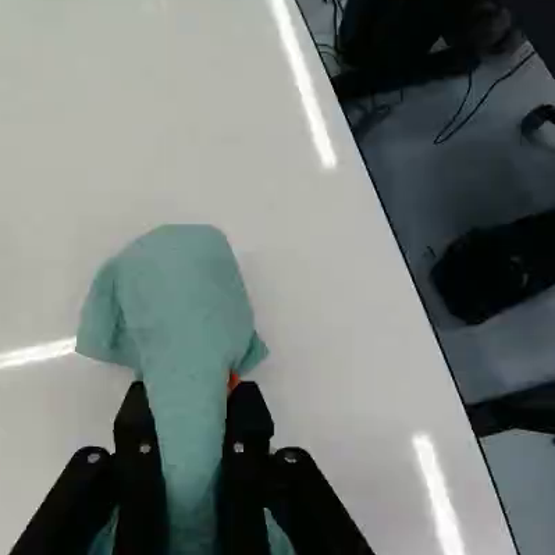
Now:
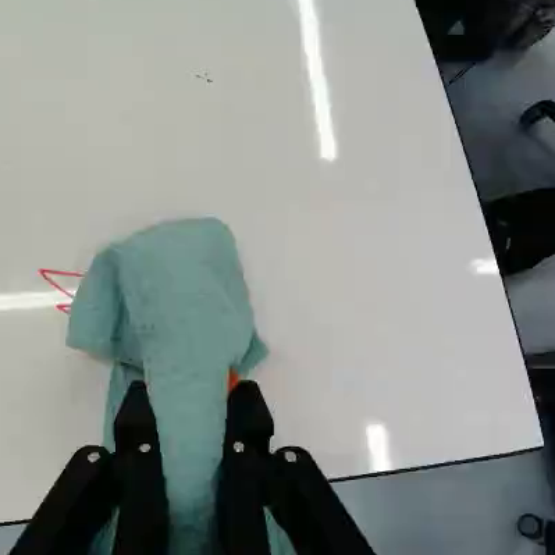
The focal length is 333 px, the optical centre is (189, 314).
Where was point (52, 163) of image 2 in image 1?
[39, 435]
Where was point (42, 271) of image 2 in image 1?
hidden
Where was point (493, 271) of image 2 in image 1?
[487, 487]
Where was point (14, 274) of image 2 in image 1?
out of view
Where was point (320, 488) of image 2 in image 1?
on the gripper
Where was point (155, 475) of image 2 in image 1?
on the gripper
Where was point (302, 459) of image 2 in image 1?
on the gripper
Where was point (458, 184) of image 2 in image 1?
[440, 392]
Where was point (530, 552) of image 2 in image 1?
out of view
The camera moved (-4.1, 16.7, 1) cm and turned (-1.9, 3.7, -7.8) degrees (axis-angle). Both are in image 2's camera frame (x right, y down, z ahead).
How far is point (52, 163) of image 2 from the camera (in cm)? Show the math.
In image 1: (39, 435)
Lens distortion: small
Corrected for the turn = (39, 435) rotated by (1.9, -3.7, 7.8) degrees = (-1, 403)
Shift in y = 403 − 163 = 240 px
Pixels from centre = 403 − 314 = 89 px
Depth = (focal length × move down − pixels from centre × move ahead) / shift = (333 × 16.7 − 89 × 1) / 240 = (5561.1 − 89) / 240 = 5472.1 / 240 = 22.8 cm
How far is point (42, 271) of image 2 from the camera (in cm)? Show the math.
In image 1: hidden, so can't triangulate
Depth by eye ≈ 21.2 cm
